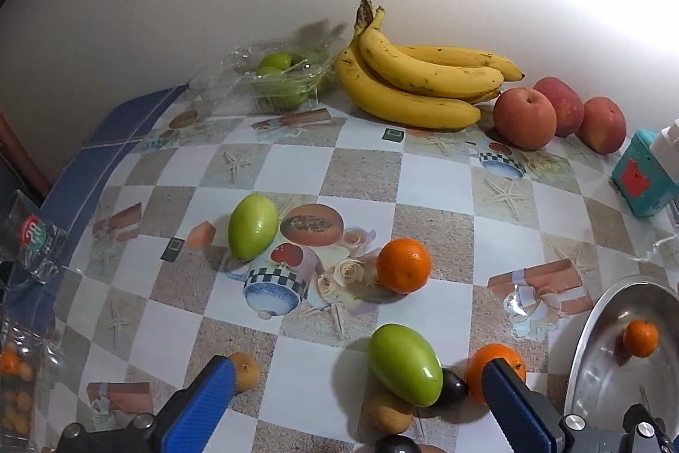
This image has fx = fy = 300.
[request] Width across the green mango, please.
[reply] 3.5cm
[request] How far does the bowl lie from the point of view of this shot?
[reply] 17.2cm
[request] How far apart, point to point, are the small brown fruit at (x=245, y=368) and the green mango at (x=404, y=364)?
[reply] 9.9cm
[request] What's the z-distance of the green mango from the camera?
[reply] 15.3cm
